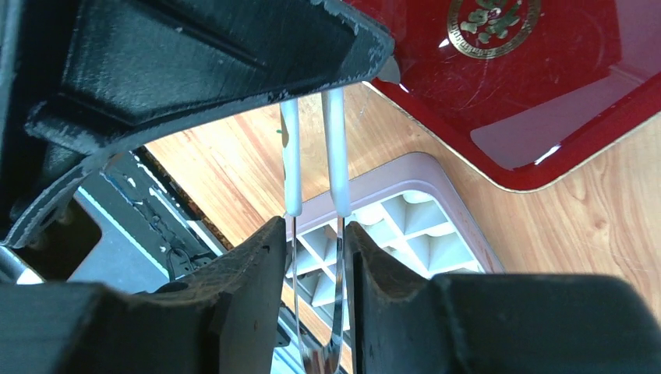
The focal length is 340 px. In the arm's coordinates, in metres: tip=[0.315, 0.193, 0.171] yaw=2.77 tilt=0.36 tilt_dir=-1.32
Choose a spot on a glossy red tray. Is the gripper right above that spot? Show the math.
Glossy red tray: at (531, 77)
Spot straight below the gripper: (362, 103)
Offset right in the picture ≈ 0.118 m
Offset up in the picture ≈ 0.030 m
Picture right, in the arm's axes = (cos(yaw), sin(yaw)) = (cos(2.77), sin(2.77)) = (-0.932, 0.363)
Picture up, in the arm's axes = (-sin(yaw), cos(yaw)) = (-0.363, -0.932)
Move = offset right × picture right + offset up × picture up = 0.118 × (-0.932, 0.363) + 0.030 × (-0.363, -0.932) = (-0.121, 0.015) m
Target = tip + move = (0.315, 0.193) + (-0.121, 0.015) = (0.194, 0.208) m
Distance to move = √((-0.121)² + 0.015²) = 0.122 m
Lined up (within 0.02 m)? 0.122 ≥ 0.02, so no
